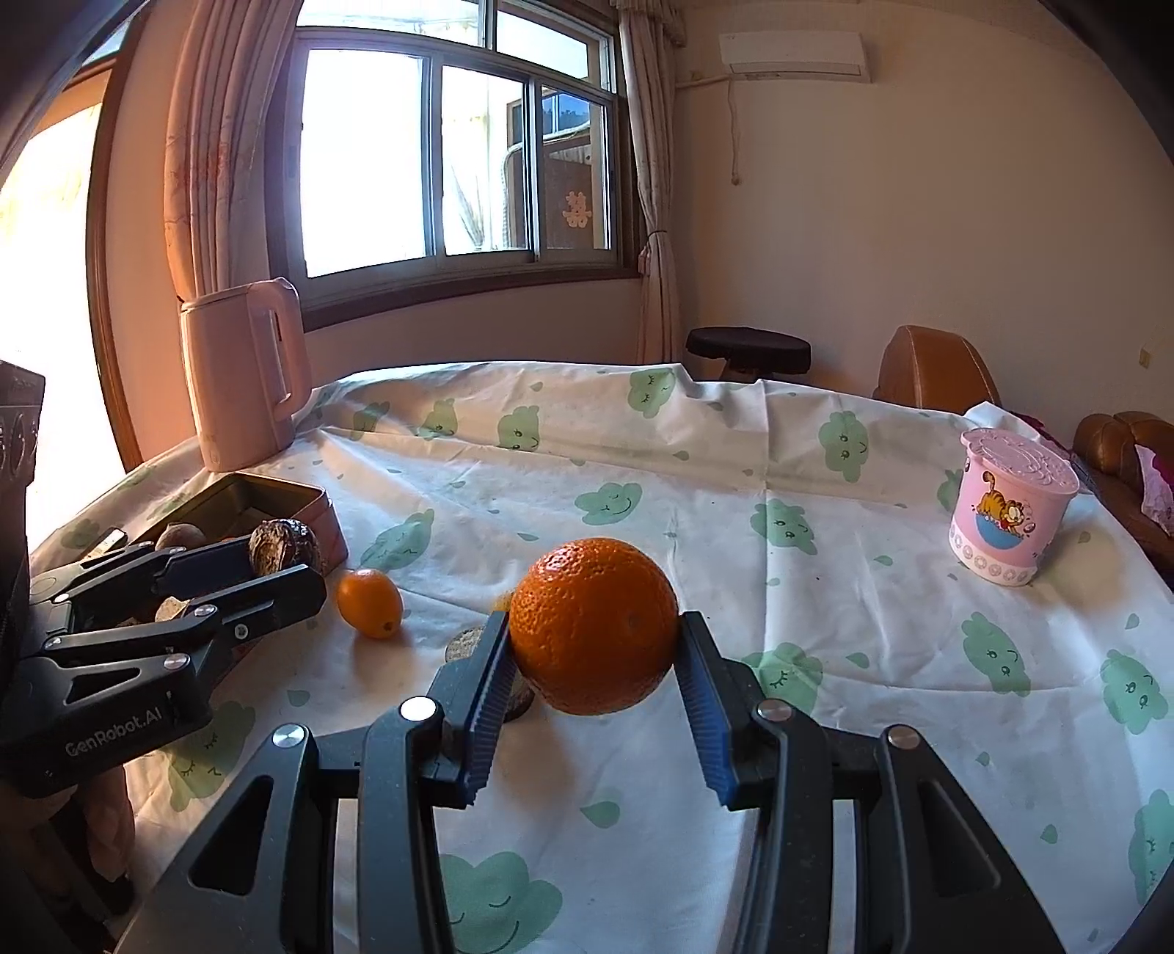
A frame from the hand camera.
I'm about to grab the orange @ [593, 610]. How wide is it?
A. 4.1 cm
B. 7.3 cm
A
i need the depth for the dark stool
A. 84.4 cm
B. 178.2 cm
B
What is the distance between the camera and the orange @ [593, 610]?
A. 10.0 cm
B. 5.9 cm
A
